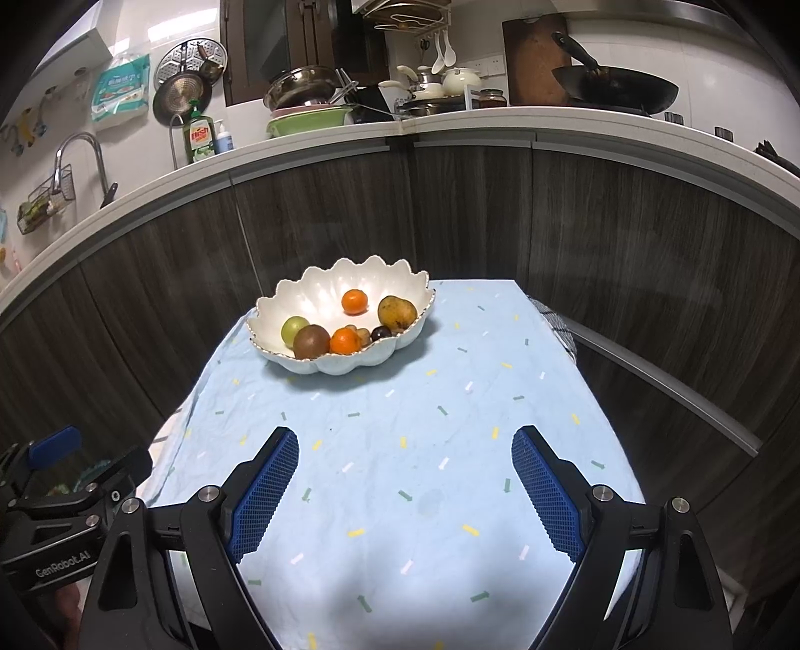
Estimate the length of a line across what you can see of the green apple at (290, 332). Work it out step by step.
Actual size ≈ 4.6 cm
Endpoints: (284, 342), (301, 316)
Size in pixels = √((301 − 284)² + (342 − 316)²) = 31 px
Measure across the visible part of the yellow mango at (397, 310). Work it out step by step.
Actual size ≈ 4.7 cm
Endpoints: (386, 326), (406, 299)
Size in pixels = √((406 − 386)² + (326 − 299)²) = 34 px
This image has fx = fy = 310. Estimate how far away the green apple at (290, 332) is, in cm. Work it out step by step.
Depth = focal length × actual size ÷ size in pixels = 310 × 4.6 ÷ 31 = 46.0 cm
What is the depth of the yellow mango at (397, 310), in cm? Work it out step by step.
Depth = focal length × actual size ÷ size in pixels = 310 × 4.7 ÷ 34 = 42.9 cm
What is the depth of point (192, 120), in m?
0.618
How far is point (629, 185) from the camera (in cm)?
31.6
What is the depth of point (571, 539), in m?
0.060
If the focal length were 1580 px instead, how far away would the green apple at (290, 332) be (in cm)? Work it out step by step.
Depth = focal length × actual size ÷ size in pixels = 1580 × 4.6 ÷ 31 = 234.5 cm
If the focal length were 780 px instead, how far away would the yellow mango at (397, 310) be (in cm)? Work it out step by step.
Depth = focal length × actual size ÷ size in pixels = 780 × 4.7 ÷ 34 = 107.8 cm
